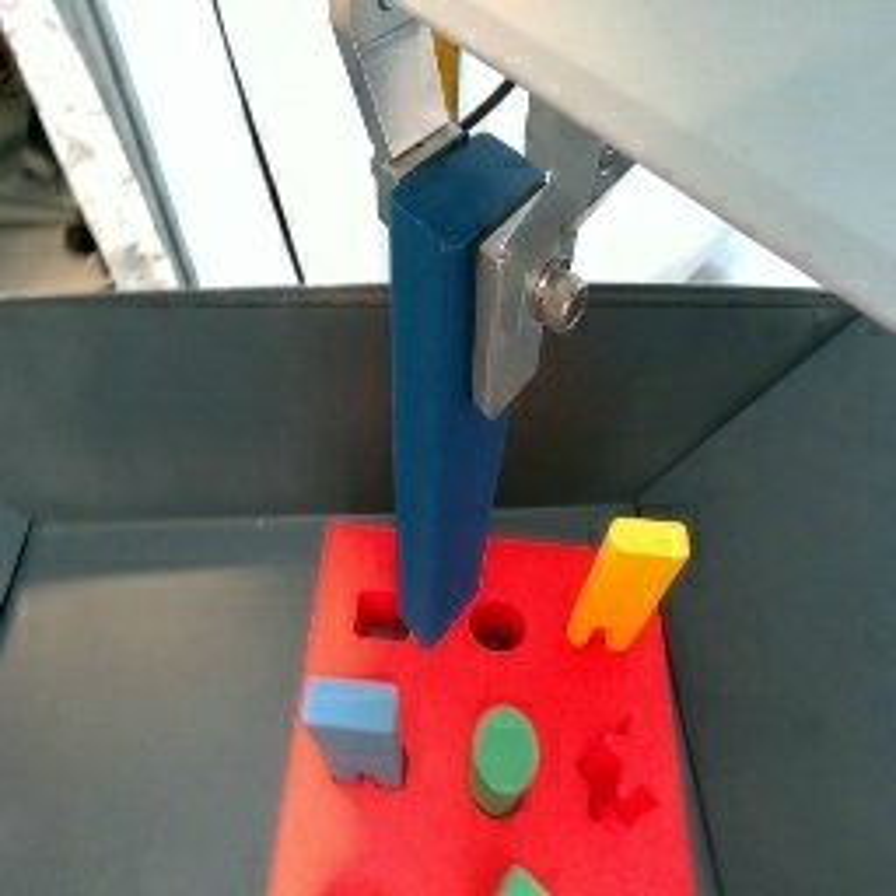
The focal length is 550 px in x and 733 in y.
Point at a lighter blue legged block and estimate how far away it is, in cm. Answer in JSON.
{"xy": [351, 722], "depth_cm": 23.4}
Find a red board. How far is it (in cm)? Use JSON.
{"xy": [603, 810], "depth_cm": 29.5}
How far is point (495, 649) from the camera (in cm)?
40.3
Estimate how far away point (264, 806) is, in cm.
35.4
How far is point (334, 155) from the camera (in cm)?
40.2
